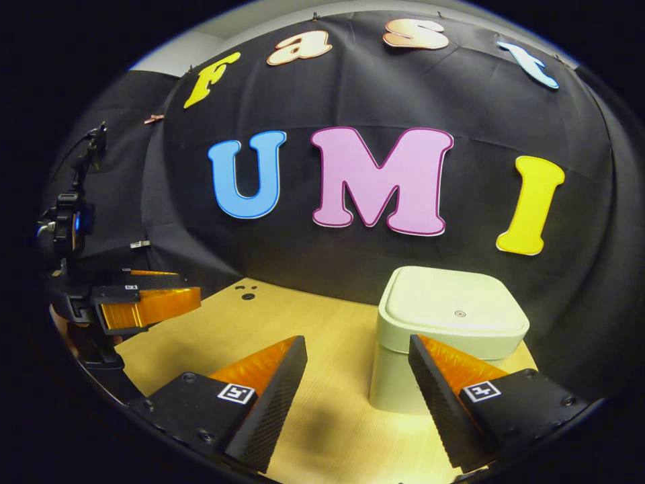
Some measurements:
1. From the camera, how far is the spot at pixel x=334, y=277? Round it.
I'd estimate 69 cm.
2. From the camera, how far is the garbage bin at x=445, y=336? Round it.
I'd estimate 18 cm.
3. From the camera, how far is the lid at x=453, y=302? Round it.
I'd estimate 23 cm.
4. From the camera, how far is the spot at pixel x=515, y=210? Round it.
I'd estimate 36 cm.
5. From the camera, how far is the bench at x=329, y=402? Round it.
I'd estimate 32 cm.
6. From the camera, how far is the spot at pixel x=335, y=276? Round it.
I'd estimate 68 cm.
